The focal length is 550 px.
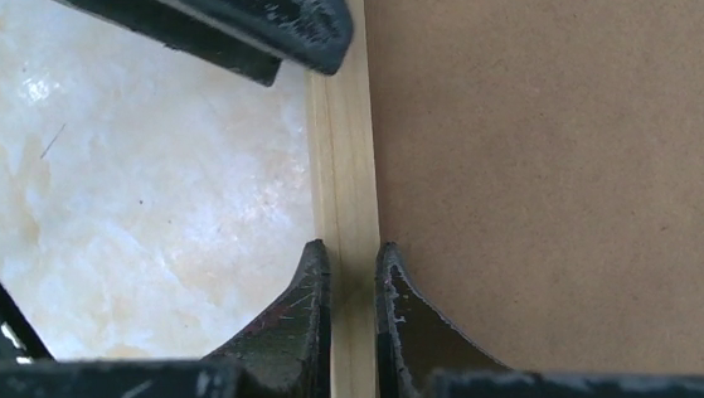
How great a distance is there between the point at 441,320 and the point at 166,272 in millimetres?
193

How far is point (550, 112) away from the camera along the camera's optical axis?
0.774ft

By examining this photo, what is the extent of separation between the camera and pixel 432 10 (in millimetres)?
233

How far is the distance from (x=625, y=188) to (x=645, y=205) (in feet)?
0.04

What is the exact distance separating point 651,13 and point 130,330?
278mm

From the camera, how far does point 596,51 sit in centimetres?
23.3

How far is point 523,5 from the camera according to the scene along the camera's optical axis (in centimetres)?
23.1

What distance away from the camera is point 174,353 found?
261 millimetres

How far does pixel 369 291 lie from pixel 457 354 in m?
0.03

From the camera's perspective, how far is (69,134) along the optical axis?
25.3 cm

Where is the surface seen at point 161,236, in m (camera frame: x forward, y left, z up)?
(0.255, 0.087, -0.017)

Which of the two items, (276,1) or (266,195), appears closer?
(276,1)

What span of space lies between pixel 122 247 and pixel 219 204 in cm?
5.0

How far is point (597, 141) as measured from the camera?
237mm

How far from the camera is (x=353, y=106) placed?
14.6cm

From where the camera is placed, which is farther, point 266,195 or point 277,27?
point 266,195

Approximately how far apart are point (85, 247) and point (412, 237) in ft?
0.50

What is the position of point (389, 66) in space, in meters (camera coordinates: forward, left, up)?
(0.236, -0.017, 0.058)

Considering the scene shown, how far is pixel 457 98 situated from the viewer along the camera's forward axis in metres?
0.24

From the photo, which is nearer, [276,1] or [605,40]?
[276,1]

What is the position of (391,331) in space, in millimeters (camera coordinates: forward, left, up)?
(88, -6, -21)
